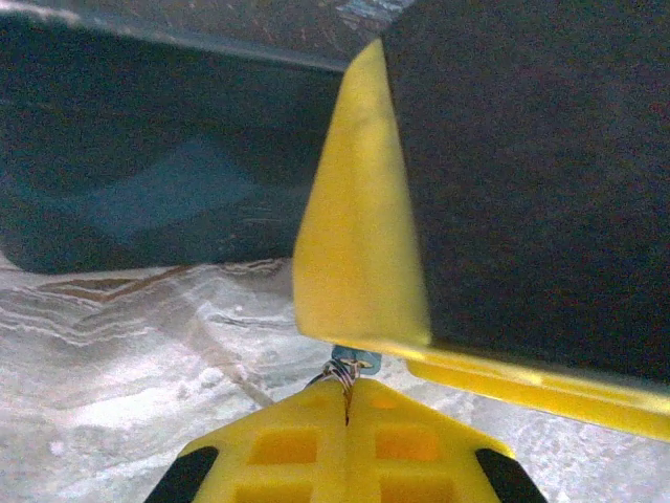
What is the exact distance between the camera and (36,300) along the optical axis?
10.0 centimetres

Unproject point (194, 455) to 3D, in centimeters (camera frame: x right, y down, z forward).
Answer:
(-2.1, 3.1, 6.2)

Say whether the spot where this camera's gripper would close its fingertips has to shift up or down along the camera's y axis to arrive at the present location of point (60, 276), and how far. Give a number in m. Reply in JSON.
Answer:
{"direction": "up", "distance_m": 0.028}

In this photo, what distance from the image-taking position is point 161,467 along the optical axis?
9.4cm

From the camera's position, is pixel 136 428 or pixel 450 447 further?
pixel 136 428

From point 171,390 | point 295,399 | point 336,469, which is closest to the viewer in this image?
point 336,469

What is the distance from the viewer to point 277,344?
122mm

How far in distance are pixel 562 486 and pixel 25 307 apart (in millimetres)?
172

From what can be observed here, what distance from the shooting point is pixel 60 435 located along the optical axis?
0.09 m

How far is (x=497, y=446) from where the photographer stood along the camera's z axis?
0.208 feet

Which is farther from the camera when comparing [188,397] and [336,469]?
[188,397]

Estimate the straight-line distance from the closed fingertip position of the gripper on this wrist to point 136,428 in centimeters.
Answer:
4.9

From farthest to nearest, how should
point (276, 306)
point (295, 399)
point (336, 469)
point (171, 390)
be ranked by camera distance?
point (276, 306), point (171, 390), point (295, 399), point (336, 469)

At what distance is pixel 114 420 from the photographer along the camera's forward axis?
0.10 meters

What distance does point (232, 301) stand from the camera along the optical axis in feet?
0.40

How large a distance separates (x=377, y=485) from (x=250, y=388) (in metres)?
0.06

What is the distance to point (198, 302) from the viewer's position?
118mm

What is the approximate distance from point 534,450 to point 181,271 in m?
0.13

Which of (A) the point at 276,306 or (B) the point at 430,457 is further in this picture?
(A) the point at 276,306

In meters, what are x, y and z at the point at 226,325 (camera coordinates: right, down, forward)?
(-0.030, 0.021, 0.118)

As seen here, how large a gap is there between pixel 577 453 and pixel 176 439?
0.14 m

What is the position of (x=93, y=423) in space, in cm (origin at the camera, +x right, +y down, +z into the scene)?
(-5.4, 3.9, 9.3)

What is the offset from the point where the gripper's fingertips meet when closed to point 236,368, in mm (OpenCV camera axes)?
(-29, -3, 20)

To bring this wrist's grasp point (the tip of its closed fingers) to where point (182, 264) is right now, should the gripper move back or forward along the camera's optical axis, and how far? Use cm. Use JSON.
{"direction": "forward", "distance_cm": 2.7}

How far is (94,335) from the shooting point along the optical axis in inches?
4.00

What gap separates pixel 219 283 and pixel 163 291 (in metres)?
0.02
